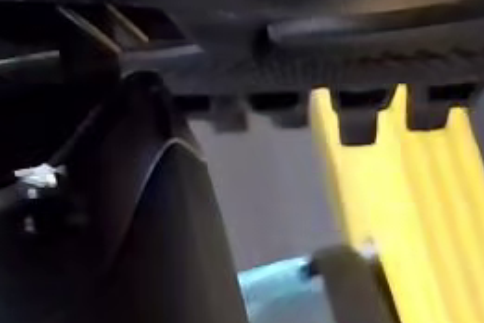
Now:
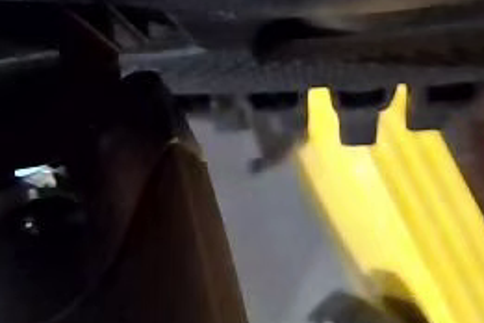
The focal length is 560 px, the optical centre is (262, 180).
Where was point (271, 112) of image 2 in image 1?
on the gripper
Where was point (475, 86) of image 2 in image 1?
on the gripper
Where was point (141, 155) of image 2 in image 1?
on the gripper
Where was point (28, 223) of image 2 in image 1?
on the gripper
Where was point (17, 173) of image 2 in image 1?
on the gripper
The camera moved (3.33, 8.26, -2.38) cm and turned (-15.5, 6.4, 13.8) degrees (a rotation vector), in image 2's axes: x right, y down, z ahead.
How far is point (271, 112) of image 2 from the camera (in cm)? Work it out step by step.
Match in image 1: it moves with the camera, so can't triangulate
Depth by eye ≈ 10.9 cm
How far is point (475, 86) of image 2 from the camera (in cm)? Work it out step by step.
Match in image 1: it moves with the camera, so can't triangulate
Depth by eye ≈ 9.9 cm
